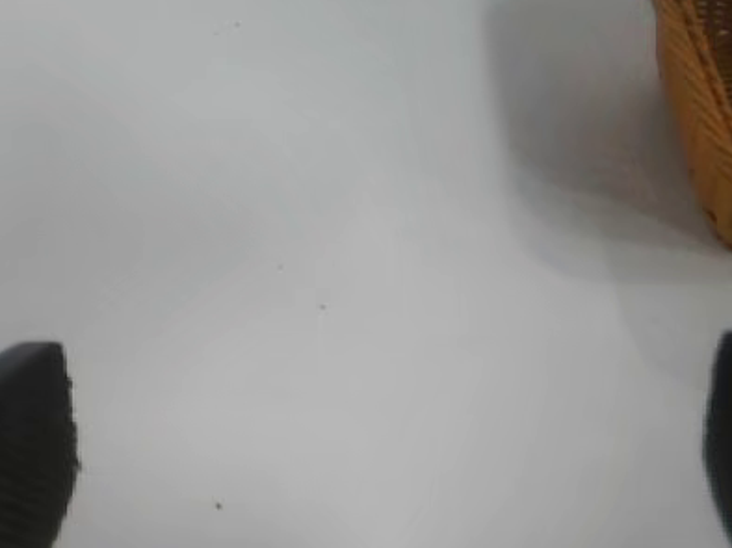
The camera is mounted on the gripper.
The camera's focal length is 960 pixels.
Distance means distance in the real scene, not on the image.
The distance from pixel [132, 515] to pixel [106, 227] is 0.140m.
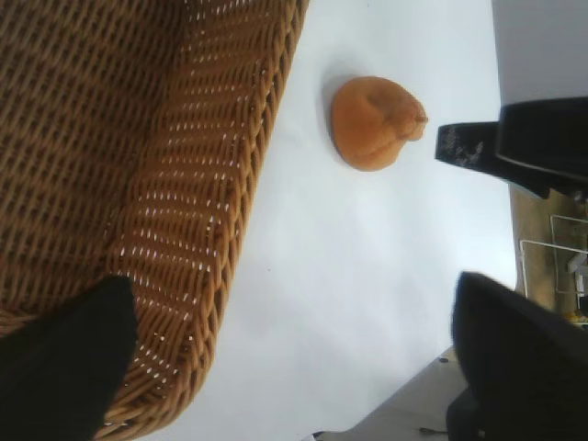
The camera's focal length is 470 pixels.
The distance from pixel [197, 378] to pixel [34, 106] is 0.159m.
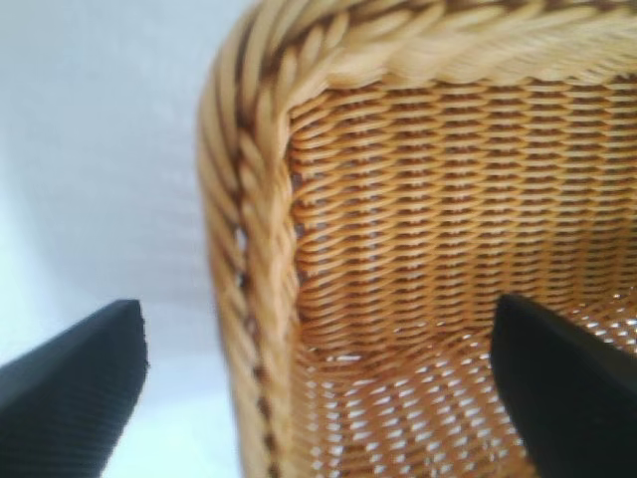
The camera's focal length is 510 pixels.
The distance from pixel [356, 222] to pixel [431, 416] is 0.093m.
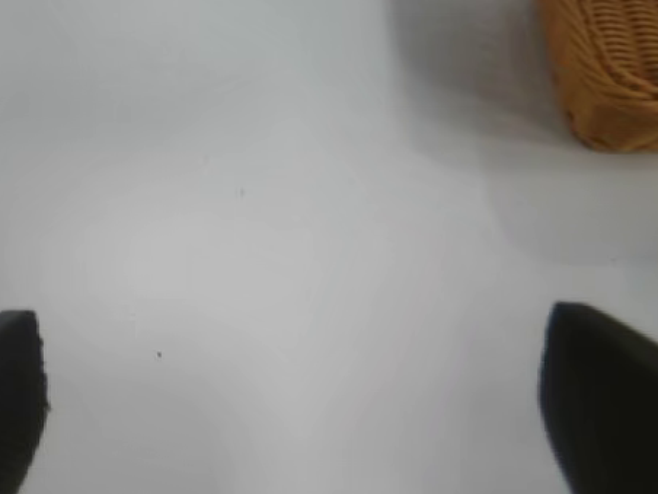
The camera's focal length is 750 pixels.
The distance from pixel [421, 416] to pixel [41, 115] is 0.260m.
